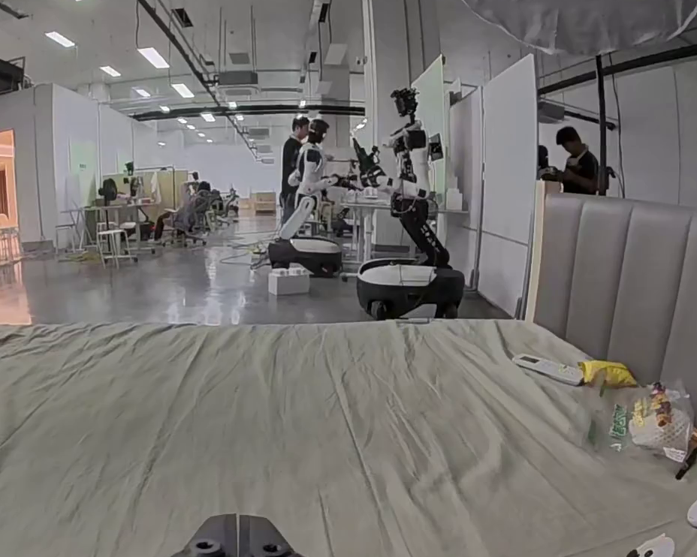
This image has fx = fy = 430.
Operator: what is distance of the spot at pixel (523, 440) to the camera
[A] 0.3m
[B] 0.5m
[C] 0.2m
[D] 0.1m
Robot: B
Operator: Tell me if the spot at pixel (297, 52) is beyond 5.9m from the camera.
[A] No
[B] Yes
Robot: B
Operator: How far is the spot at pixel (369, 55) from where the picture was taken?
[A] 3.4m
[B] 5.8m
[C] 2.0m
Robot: B
